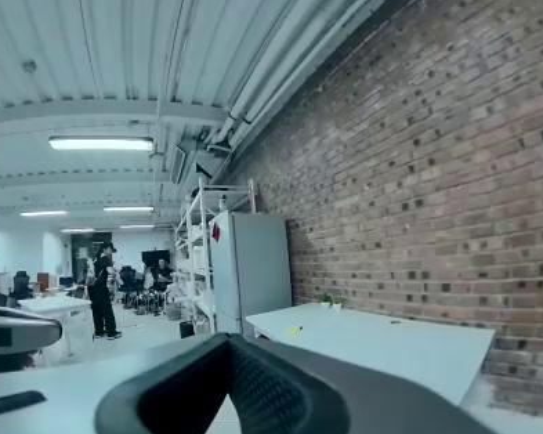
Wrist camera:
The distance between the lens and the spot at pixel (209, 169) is 307.1 centimeters.
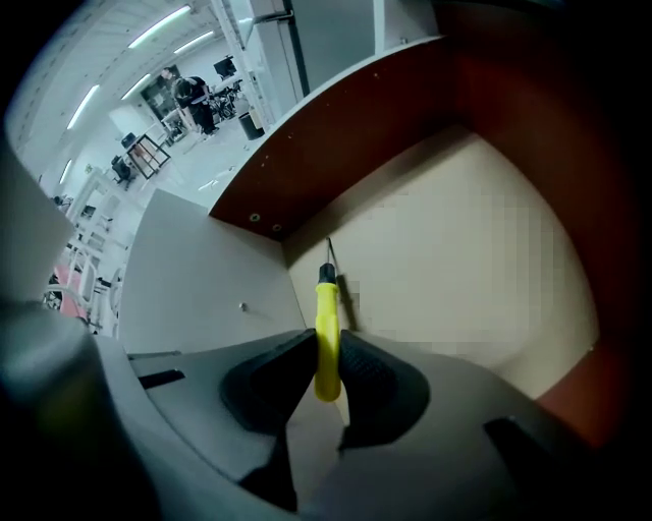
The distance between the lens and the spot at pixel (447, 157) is 11.0 centimeters.
